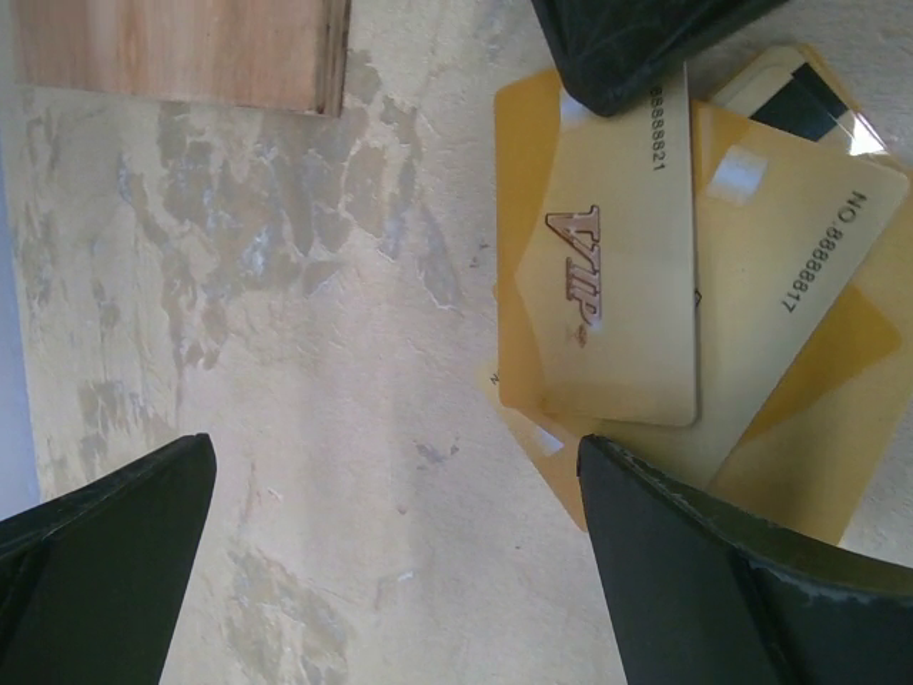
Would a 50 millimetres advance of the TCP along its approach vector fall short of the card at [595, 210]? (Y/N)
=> N
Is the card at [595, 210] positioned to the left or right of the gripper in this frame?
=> Pretty sure it's right.
